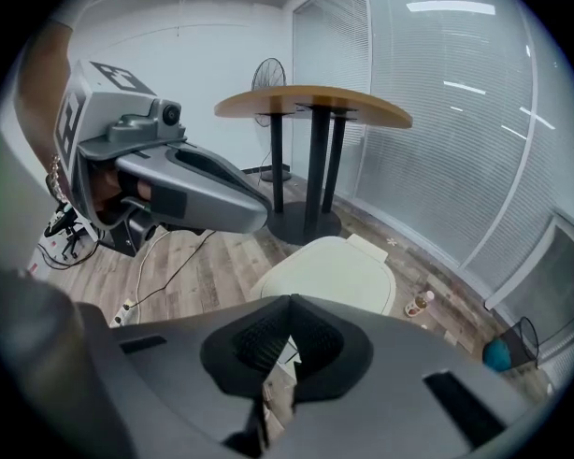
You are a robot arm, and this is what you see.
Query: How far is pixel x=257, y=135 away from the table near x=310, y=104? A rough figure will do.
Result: 155 cm
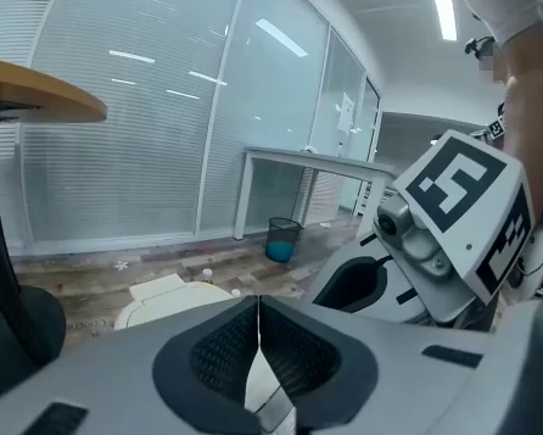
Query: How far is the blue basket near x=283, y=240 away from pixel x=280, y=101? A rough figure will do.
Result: 113 cm
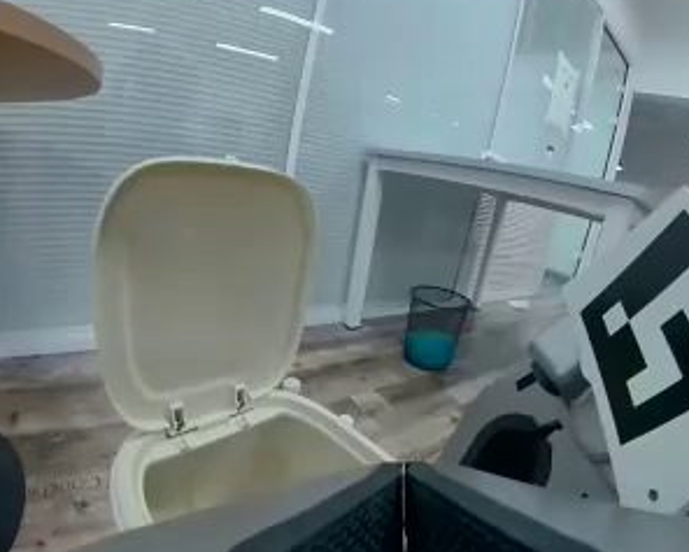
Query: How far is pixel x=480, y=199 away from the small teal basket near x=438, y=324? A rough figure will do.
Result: 90 cm
